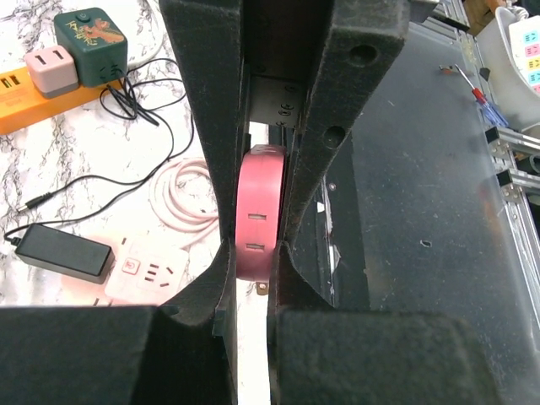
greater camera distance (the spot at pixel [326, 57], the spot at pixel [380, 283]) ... The spot at pixel [380, 283].
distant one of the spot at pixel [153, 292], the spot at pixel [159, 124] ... The spot at pixel [159, 124].
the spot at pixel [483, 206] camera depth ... 0.664 meters.
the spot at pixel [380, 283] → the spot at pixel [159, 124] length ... 0.394 meters.
